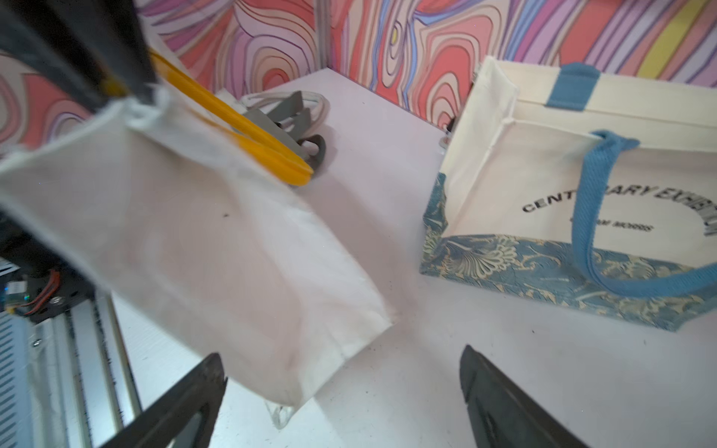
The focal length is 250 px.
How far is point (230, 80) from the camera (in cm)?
70.7
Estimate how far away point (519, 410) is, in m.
0.069
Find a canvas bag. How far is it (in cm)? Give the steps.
Pixel: (504, 232)
Edge pixels: (561, 305), (605, 74)
Span in pixels = sqrt((605 - 561)^2 + (305 - 74)^2) = 235 px
Real span ≈ 27.1 cm
Depth = focal length * real span / span in pixels = 250 * 27.1 / 235 = 28.8 cm
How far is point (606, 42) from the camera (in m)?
0.386
